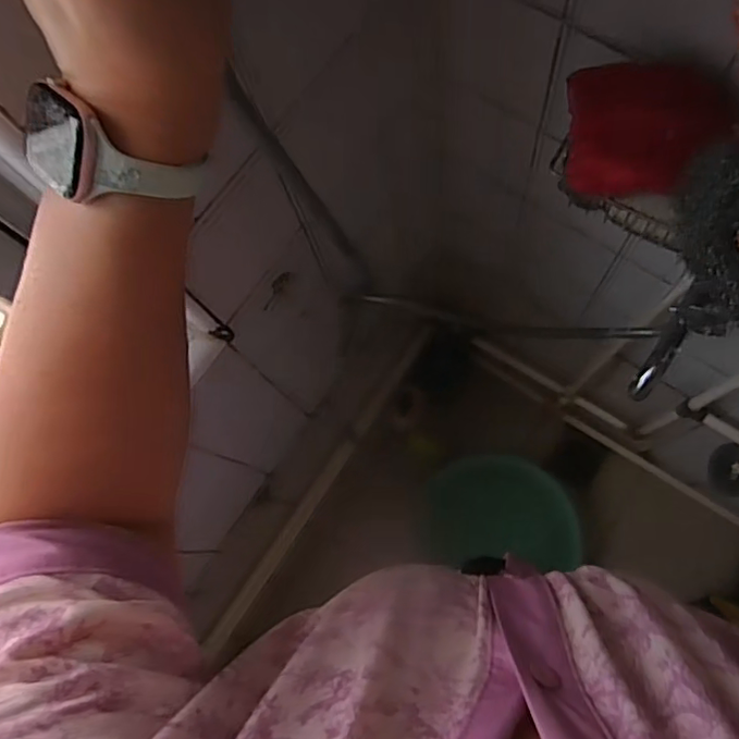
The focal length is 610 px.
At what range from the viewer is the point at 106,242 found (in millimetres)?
281

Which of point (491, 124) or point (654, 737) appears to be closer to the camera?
point (654, 737)

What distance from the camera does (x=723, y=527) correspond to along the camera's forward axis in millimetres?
1426

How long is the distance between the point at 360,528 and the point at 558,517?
17.86 inches

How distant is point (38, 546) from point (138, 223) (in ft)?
0.491

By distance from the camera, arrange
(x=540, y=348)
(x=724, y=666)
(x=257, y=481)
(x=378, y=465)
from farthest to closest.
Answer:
1. (x=378, y=465)
2. (x=540, y=348)
3. (x=257, y=481)
4. (x=724, y=666)

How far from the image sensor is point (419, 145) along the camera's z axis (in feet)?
2.694

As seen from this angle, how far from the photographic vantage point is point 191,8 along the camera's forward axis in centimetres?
24.1

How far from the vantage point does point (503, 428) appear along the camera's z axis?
1.447m

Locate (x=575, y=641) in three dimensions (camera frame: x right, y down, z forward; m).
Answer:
(0.110, 0.144, 0.304)

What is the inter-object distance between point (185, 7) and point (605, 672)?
33.3cm

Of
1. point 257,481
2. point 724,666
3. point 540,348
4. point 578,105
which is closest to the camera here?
point 724,666

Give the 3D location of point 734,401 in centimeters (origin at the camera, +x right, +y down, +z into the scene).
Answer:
(62.4, 5.5, 95.8)

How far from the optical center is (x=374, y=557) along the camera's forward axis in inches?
54.67

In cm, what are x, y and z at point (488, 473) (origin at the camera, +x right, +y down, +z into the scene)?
(28.5, 24.7, 139.1)

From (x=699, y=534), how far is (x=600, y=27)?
1356mm

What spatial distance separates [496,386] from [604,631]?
113.3cm

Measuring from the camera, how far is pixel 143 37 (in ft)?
0.777

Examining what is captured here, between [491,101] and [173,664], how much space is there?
2.131 ft

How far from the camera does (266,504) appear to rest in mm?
1227

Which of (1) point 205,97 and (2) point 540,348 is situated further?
(2) point 540,348

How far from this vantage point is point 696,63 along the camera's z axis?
49.4 cm

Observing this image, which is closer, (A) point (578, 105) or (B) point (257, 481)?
(A) point (578, 105)
